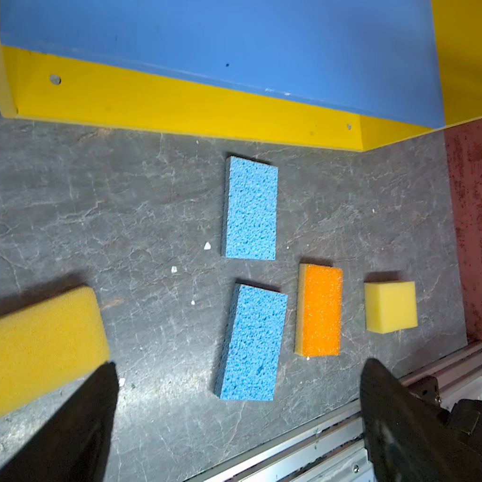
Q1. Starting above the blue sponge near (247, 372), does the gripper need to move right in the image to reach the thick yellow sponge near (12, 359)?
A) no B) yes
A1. A) no

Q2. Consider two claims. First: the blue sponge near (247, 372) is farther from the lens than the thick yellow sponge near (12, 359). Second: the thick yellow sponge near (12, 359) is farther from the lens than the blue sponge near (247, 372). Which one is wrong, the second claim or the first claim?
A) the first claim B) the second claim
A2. B) the second claim

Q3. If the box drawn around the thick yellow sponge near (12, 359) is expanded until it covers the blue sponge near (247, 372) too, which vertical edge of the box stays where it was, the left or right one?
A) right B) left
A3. B) left

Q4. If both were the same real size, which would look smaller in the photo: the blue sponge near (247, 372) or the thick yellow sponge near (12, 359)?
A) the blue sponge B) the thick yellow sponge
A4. A) the blue sponge

